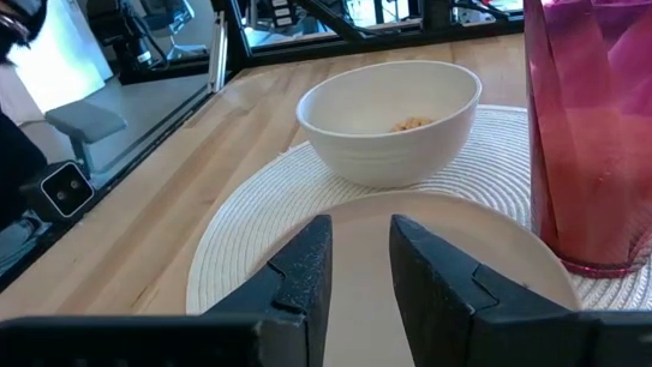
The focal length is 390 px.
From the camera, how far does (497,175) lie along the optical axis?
315mm

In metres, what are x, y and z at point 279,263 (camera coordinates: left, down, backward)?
(0.009, 0.015, -0.076)

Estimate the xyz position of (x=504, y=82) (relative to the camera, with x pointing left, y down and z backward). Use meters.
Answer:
(-0.215, -0.122, -0.461)

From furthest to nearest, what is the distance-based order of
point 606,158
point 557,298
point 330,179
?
point 330,179, point 557,298, point 606,158

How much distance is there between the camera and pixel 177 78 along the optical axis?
2.510 ft

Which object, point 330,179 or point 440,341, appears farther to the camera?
point 330,179

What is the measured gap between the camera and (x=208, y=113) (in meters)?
0.57

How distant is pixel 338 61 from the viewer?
25.66 inches

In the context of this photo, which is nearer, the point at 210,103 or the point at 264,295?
the point at 264,295

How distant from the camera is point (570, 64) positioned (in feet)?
0.54

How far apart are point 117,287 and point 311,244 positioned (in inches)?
10.72

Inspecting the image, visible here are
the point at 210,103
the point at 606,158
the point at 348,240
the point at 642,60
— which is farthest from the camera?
the point at 210,103

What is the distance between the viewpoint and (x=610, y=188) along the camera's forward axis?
0.613 ft

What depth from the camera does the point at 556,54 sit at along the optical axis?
16.6 centimetres

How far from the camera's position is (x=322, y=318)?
76 millimetres

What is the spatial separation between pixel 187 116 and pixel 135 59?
333 mm

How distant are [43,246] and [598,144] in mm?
436

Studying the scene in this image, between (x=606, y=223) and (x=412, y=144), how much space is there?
119 millimetres

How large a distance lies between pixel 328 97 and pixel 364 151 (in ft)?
0.38

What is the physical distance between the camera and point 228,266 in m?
0.29

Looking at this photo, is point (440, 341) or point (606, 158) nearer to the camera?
point (440, 341)

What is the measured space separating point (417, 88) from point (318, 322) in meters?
0.33

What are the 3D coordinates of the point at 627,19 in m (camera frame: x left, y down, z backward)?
(-0.111, -0.061, -0.140)
